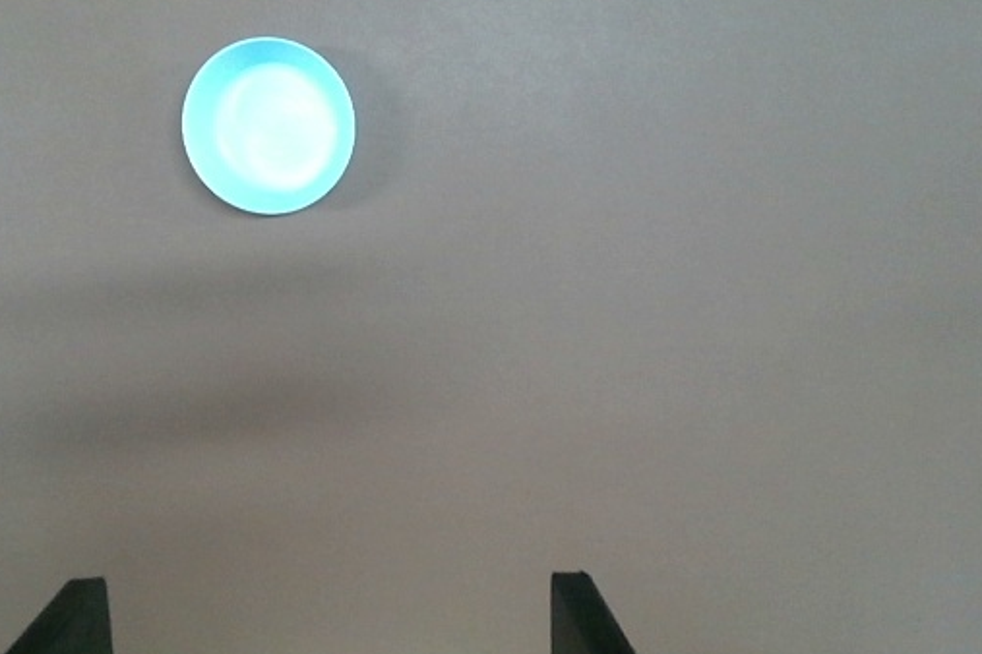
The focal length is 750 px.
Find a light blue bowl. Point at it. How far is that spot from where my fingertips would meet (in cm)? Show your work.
Where the fingertips would meet: pixel (331, 587), depth: about 16.4 cm
Light blue bowl: pixel (270, 109), depth: about 54.6 cm
Ahead = object depth - fingertip depth = 54.6 - 16.4 = 38.2 cm
Right of the fingertips: about -7.0 cm
Down from the fingertips: about -21.0 cm
Total distance = sqrt(ahead^2 + right^2 + down^2) = sqrt(38.2^2 + (-7.0)^2 + (-21.0)^2) = 44.2 cm
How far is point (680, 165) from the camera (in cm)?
56.5
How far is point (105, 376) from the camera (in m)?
0.596
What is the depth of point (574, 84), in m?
0.552
